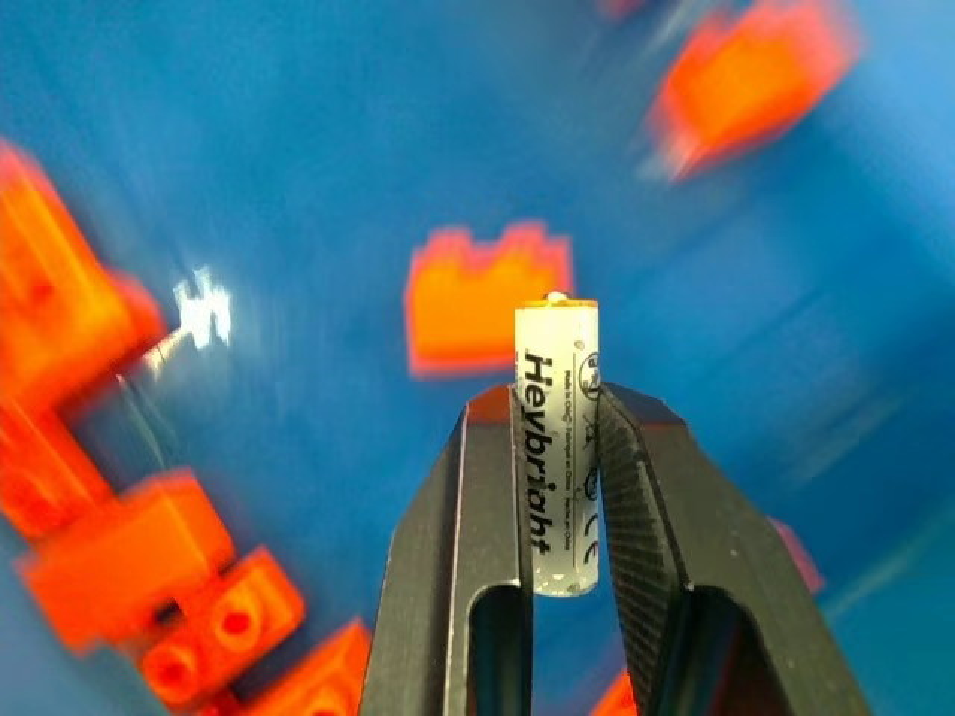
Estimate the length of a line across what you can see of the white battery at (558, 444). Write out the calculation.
True size ≈ 5.1 cm
Endpoints: (555, 295), (563, 595)
Apparent size = sqrt((563 - 555)^2 + (595 - 295)^2) = 300 px
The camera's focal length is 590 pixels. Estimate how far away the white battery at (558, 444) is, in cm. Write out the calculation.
Distance = focal length * true size / apparent size = 590 * 5.1 / 300 = 10.0 cm
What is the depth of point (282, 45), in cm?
15.8
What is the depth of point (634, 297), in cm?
15.0
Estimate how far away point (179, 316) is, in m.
0.15
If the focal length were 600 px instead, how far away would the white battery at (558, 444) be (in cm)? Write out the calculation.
Distance = focal length * true size / apparent size = 600 * 5.1 / 300 = 10.2 cm
